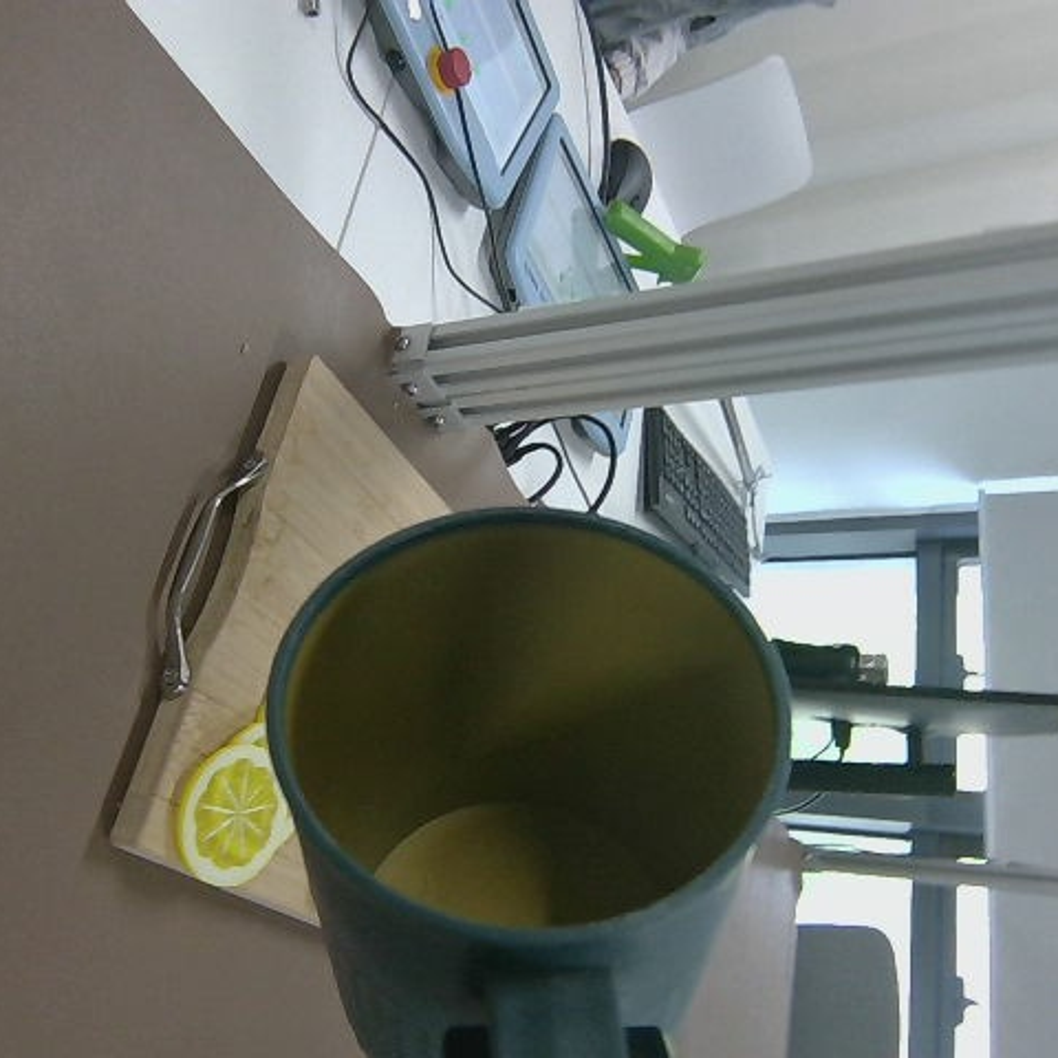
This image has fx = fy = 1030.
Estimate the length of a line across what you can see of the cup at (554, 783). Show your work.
Real span ≈ 7.1 cm
Opposite edges: (281, 783), (783, 783)
Span in the image = 783 - 281 = 502 px
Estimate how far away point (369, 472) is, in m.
0.533
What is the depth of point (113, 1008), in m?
0.396
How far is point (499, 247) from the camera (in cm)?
90.7
